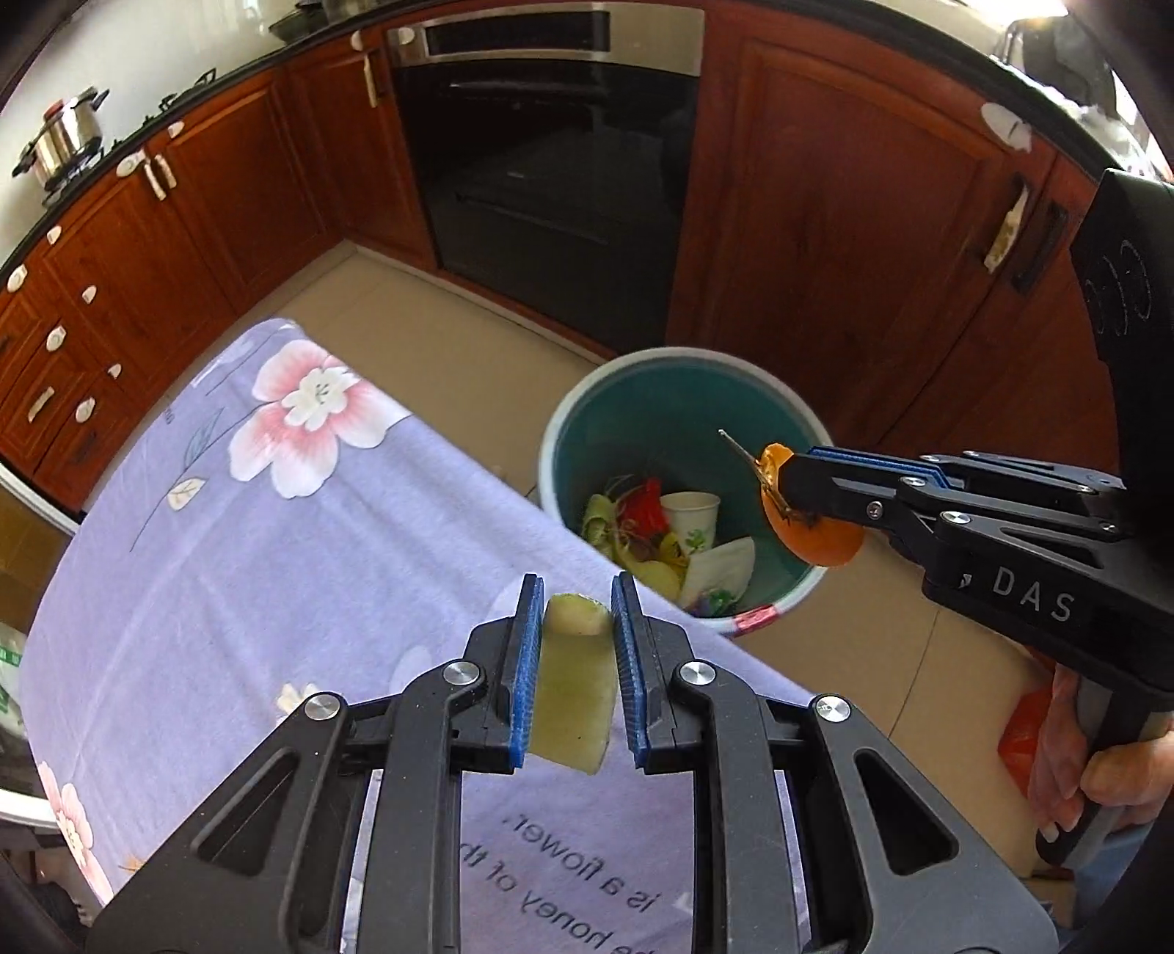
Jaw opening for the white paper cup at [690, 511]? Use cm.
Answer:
about 5.4 centimetres
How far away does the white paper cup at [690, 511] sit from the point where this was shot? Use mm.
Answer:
about 469 millimetres
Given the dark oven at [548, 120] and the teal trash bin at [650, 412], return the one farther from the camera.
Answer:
the dark oven
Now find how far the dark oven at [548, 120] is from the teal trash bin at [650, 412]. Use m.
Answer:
about 0.451 metres
